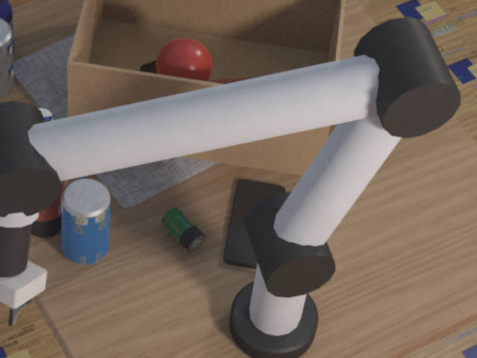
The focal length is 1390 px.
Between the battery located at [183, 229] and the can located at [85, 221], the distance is 0.16 m.
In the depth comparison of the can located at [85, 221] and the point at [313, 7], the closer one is the can located at [85, 221].
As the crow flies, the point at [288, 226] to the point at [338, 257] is 0.31 m.
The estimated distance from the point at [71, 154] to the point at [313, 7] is 0.72 m.
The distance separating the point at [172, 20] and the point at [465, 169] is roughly 0.52 m.
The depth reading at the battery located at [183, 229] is 1.97 m.
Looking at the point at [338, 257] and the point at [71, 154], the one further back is the point at [338, 257].
